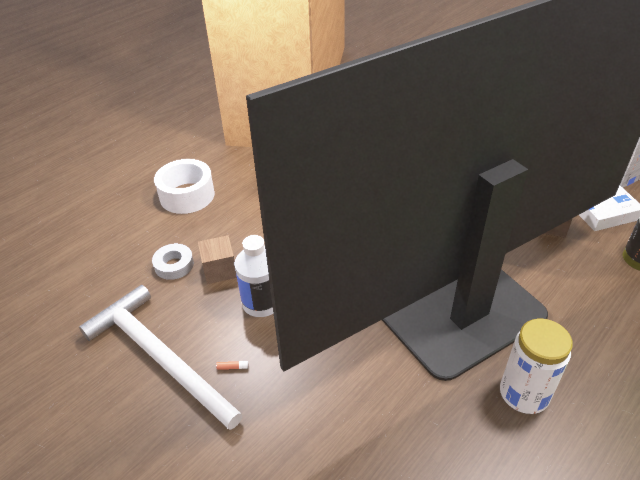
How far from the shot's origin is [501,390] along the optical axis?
791mm

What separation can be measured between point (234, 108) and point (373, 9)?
2.469 ft

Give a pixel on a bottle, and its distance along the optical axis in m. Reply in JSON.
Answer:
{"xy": [254, 278], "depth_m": 0.846}

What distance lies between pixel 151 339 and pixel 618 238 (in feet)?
2.566

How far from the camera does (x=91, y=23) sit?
169.8 centimetres

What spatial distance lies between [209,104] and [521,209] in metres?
0.813

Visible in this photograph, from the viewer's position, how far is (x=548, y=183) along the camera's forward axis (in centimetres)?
80.3

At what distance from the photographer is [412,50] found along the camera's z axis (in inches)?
20.64

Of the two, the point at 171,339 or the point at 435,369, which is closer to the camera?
the point at 435,369

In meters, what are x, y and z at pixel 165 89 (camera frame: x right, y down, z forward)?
(-0.370, -0.360, 1.415)

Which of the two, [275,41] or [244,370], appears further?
[275,41]

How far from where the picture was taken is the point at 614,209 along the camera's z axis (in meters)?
1.022

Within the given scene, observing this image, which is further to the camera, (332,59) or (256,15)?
(332,59)

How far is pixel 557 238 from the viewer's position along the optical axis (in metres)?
1.014

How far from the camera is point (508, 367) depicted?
0.758 metres

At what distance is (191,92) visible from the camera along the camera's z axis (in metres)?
1.402

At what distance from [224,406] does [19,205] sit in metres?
0.629

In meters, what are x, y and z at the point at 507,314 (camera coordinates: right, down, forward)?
(0.281, 0.112, 0.886)
